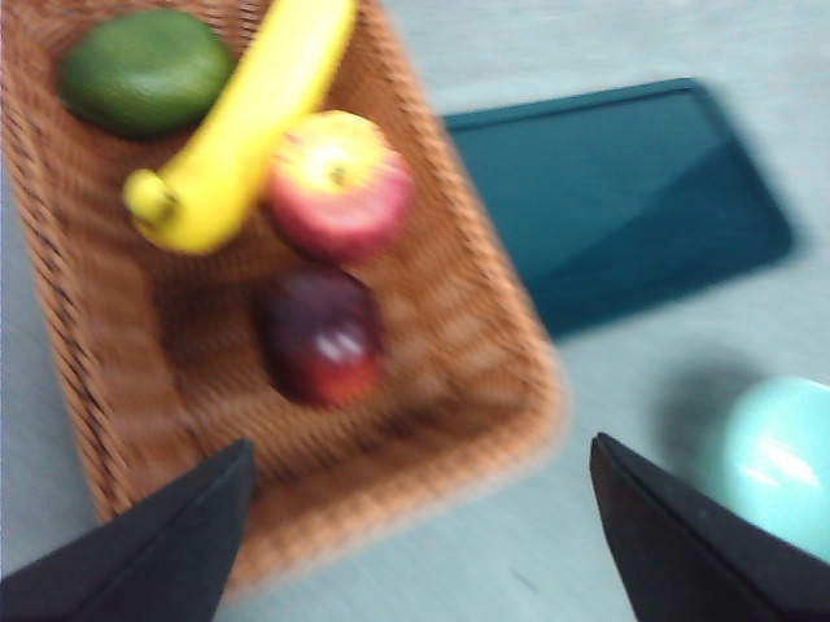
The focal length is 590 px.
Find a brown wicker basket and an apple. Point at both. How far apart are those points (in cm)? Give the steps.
Brown wicker basket: at (162, 376), depth ≈ 27.8 cm
Apple: at (341, 188), depth ≈ 27.2 cm
Difference in the image plane ≈ 12.2 cm
Depth difference = 27.8 - 27.2 = 0.6 cm
Straight-line distance = √(difference in the image plane² + depth difference²) = √(12.2² + 0.6²) = 12.2 cm
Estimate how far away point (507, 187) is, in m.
0.386
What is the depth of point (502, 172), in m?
0.389
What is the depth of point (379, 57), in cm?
32.4
